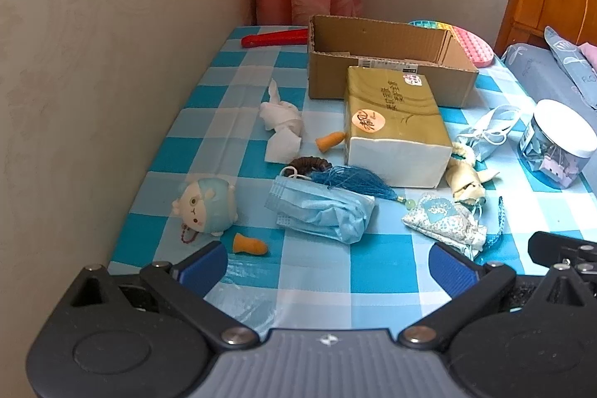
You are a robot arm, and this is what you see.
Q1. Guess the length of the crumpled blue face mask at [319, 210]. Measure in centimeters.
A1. About 8.4 centimeters.

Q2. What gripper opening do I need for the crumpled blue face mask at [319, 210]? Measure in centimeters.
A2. About 4.3 centimeters.

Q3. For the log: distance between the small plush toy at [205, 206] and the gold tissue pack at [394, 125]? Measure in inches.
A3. About 6.9 inches.

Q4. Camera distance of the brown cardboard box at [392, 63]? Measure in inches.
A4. About 14.0 inches.

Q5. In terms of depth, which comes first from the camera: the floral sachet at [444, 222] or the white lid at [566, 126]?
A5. The floral sachet.

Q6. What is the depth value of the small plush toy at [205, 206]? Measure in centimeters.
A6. About 22.6 centimeters.

